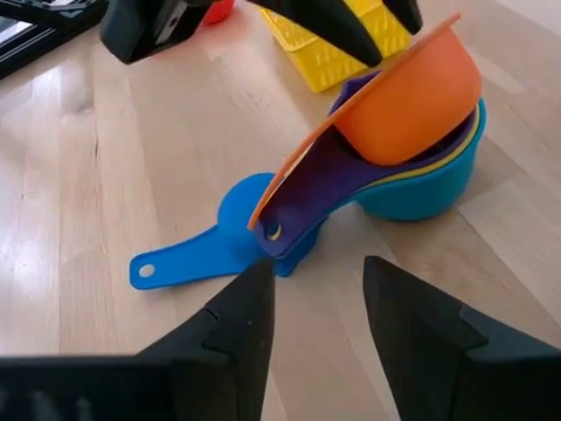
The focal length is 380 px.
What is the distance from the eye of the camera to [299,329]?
0.217 m

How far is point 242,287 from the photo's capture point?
8.2cm

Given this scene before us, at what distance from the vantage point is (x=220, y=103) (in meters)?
0.357

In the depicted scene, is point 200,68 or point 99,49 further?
point 99,49

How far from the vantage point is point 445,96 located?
16.1 cm

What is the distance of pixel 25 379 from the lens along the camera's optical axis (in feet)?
0.112

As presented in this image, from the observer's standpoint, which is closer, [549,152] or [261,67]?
[549,152]

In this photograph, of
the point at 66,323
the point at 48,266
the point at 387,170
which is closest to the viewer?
the point at 387,170

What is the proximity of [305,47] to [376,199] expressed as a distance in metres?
0.132

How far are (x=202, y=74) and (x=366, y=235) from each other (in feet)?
0.849

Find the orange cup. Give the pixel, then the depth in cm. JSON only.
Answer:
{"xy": [411, 99], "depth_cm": 16.2}

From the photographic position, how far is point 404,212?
21.7 centimetres

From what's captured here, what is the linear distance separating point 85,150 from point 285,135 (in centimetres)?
21.9

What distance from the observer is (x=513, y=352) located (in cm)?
5.7

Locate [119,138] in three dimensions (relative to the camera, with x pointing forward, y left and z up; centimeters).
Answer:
(38.1, 16.0, 7.2)

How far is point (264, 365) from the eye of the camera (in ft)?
0.280

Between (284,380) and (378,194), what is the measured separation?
0.369ft

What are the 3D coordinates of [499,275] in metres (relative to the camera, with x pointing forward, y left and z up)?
(0.197, -0.115, -0.034)

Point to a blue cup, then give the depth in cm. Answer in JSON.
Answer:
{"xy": [226, 228], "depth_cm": 24.2}
